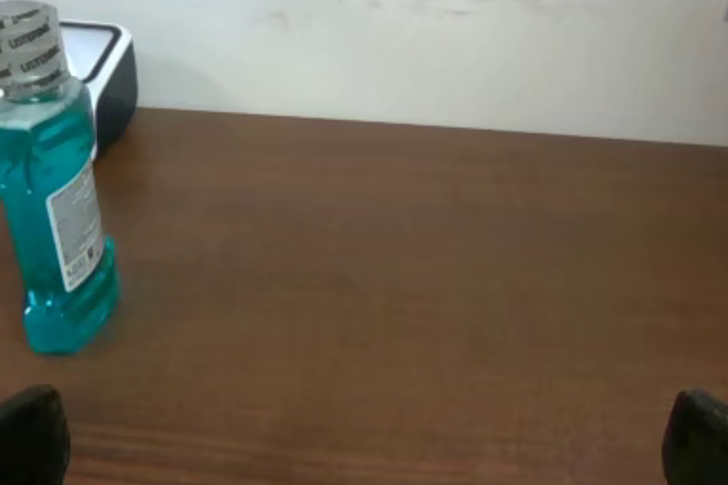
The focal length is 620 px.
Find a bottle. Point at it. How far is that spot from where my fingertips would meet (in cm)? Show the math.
Where the fingertips would meet: at (361, 420), depth ≈ 9.5 cm
Bottle: at (37, 137), depth ≈ 27.1 cm
Ahead = object depth − fingertip depth = 27.1 − 9.5 = 17.6 cm
Right of the fingertips ≈ -14.4 cm
Down from the fingertips ≈ -5.9 cm
Distance = √(ahead² + right² + down²) = √(17.6² + (-14.4)² + (-5.9)²) = 23.5 cm
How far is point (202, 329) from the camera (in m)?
0.354
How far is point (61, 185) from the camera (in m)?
0.289
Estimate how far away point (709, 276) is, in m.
0.434
